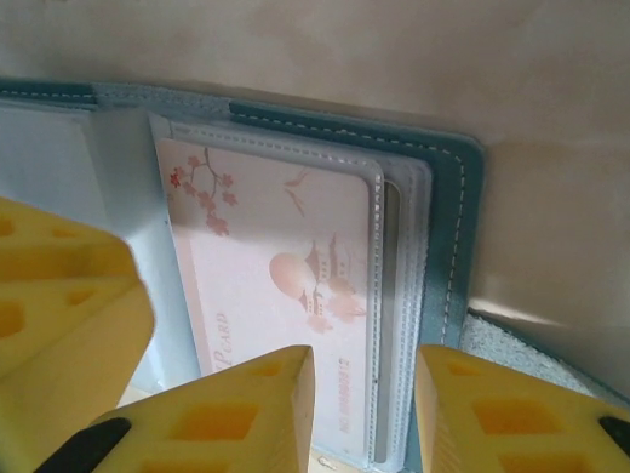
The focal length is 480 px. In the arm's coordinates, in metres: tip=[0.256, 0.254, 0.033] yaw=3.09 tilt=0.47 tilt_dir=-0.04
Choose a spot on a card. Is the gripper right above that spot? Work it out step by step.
Card: at (271, 233)
Going straight down, the gripper lands at: (399, 314)
Error right in the image ≈ -0.030 m
Error up in the image ≈ 0.015 m
Image right, in the arm's axes = (cos(yaw), sin(yaw)) = (cos(3.09), sin(3.09)) = (-0.999, 0.052)
Image up, in the arm's axes = (-sin(yaw), cos(yaw)) = (-0.052, -0.999)
Move = error right × image right + error up × image up = -0.030 × (-0.999, 0.052) + 0.015 × (-0.052, -0.999) = (0.029, -0.017) m
Target = tip + move = (0.256, 0.254) + (0.029, -0.017) = (0.285, 0.237) m
Length of the move = √(0.029² + (-0.017)²) = 0.034 m
Lined up (within 0.02 m)? 0.034 ≥ 0.02, so no
